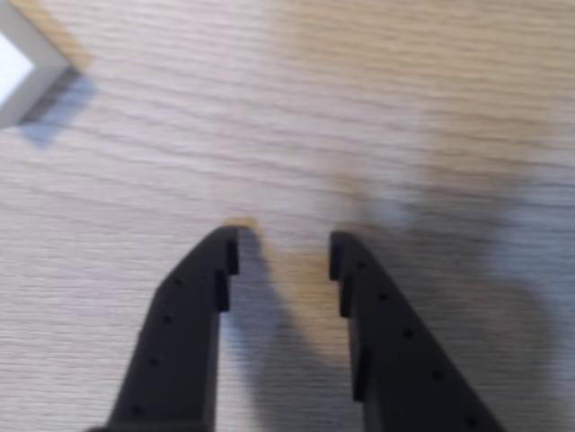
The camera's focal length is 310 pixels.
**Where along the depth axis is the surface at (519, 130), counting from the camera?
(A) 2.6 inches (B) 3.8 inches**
(B) 3.8 inches

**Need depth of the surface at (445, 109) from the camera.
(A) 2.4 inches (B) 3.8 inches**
(B) 3.8 inches

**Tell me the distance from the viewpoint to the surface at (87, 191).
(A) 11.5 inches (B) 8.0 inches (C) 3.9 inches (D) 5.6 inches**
(C) 3.9 inches

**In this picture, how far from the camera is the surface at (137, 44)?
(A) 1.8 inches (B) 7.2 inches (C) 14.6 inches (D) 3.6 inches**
(D) 3.6 inches

